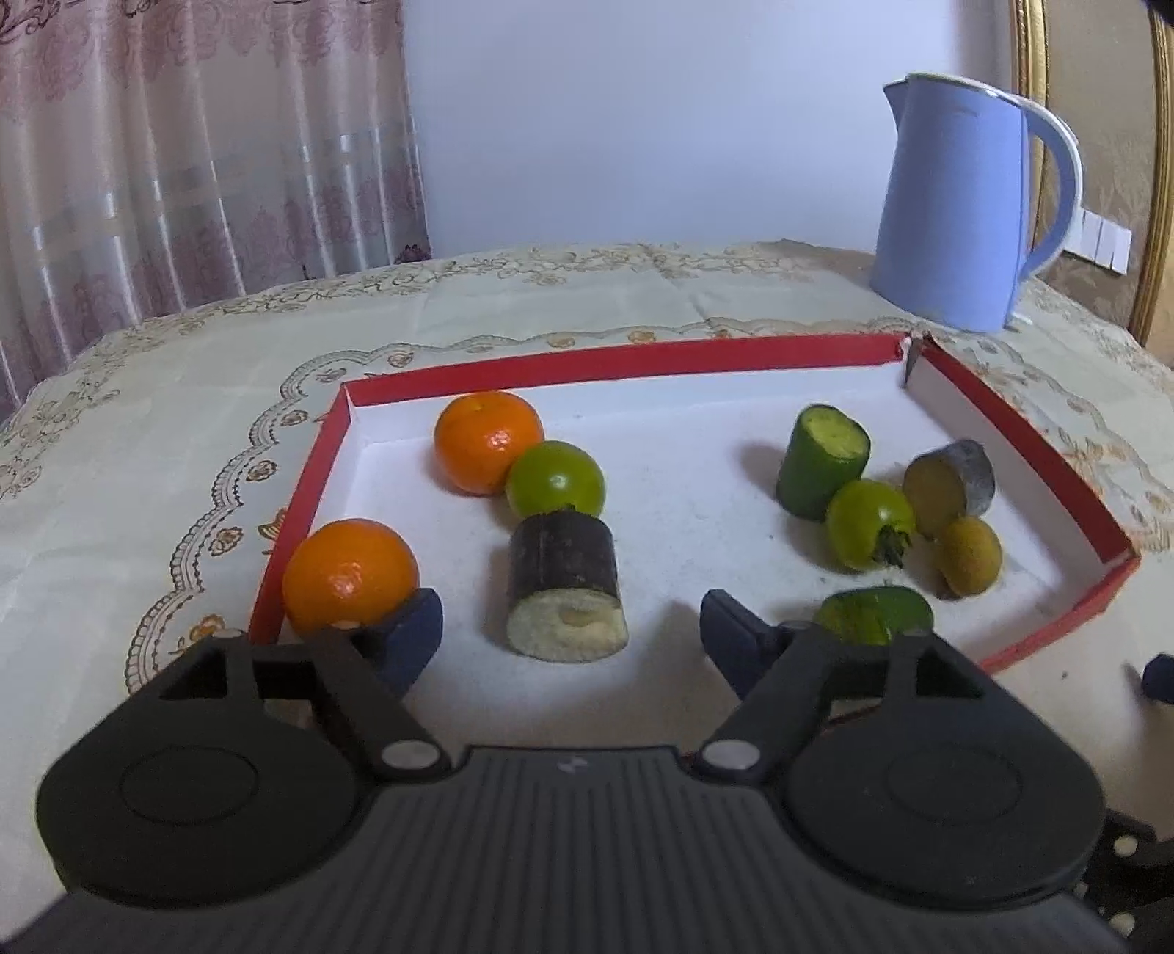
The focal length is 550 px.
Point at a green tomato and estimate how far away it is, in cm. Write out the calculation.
Position in the image: (556, 479)
Edge pixels: (505, 479), (604, 478)
Apparent span = sqrt((604 - 505)**2 + (479 - 478)**2) = 99 px
Physical span ~ 3.4 cm
Depth = focal length * physical span / apparent span = 550 * 3.4 / 99 = 18.9 cm
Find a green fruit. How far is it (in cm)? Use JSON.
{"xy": [877, 615], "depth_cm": 13.3}
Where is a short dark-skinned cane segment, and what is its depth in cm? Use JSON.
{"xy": [567, 591], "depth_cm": 14.0}
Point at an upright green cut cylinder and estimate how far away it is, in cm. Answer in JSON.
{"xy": [820, 461], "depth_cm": 18.8}
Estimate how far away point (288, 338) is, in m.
0.382
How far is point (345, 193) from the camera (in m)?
0.972
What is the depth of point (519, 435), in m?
0.208
